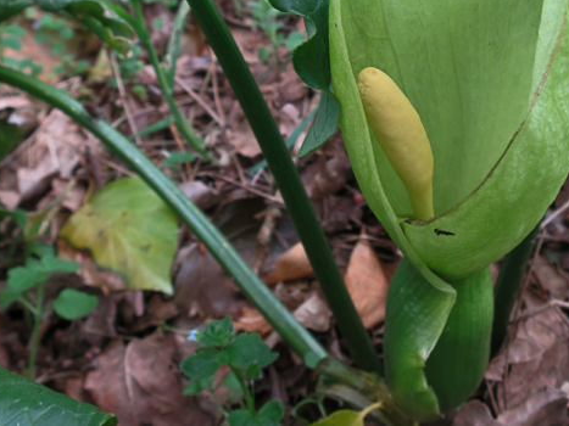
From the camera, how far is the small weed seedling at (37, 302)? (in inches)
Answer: approximately 13 inches
